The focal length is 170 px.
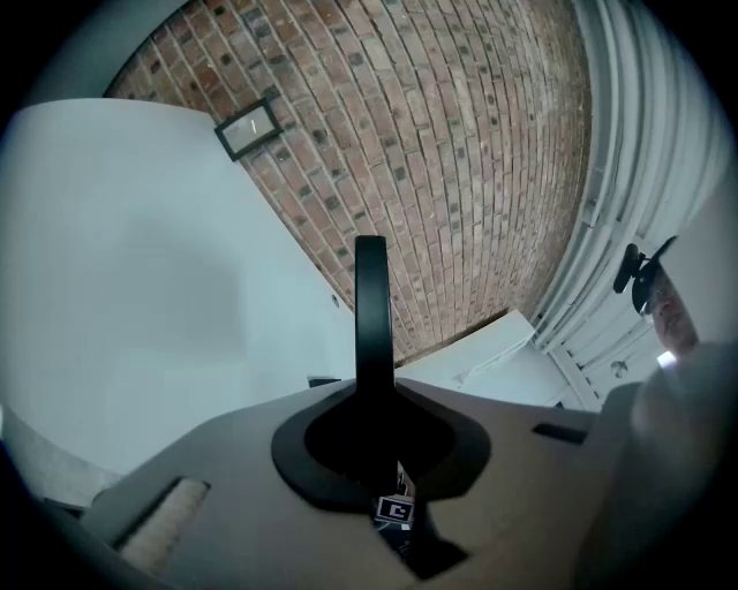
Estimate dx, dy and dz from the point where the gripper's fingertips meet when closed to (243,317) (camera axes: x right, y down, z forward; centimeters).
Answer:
(-20.2, -1.4, 11.8)

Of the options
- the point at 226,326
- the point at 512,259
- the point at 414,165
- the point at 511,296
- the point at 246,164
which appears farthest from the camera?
the point at 511,296

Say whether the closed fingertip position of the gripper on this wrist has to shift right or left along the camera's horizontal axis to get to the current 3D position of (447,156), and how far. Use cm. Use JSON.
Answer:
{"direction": "right", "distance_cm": 24.7}

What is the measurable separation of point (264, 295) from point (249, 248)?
0.343 ft

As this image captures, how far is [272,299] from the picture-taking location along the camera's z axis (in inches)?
12.50

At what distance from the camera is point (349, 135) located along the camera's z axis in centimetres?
38.9

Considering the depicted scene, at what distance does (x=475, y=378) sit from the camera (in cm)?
166.5

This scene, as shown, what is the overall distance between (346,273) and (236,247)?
46.4 centimetres

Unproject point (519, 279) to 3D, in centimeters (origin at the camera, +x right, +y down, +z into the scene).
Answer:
(112.4, -9.4, 110.4)

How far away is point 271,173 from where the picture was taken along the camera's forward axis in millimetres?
402

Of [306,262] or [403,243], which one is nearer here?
[306,262]

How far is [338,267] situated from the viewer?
0.682m

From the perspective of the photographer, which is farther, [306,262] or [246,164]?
[306,262]

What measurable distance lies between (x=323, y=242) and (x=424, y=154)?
0.451 metres

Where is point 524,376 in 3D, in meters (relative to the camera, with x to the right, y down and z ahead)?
(1.980, 1.108, 1.721)

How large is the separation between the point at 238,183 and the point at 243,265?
242 millimetres

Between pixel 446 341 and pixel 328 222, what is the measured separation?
1.379 meters

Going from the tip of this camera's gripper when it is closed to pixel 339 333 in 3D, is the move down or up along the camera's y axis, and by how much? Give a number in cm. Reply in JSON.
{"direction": "down", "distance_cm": 8.7}

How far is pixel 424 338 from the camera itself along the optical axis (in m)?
1.276

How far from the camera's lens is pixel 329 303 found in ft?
1.989

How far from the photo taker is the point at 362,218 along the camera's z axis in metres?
0.571

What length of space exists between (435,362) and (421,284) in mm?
788

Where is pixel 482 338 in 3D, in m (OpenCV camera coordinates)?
(0.896, 0.380, 1.260)

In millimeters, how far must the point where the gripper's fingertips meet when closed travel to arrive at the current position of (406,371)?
1393

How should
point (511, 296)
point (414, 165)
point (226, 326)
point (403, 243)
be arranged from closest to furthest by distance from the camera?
point (226, 326) → point (414, 165) → point (403, 243) → point (511, 296)

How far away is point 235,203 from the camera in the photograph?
298mm

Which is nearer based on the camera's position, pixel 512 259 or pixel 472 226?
pixel 472 226
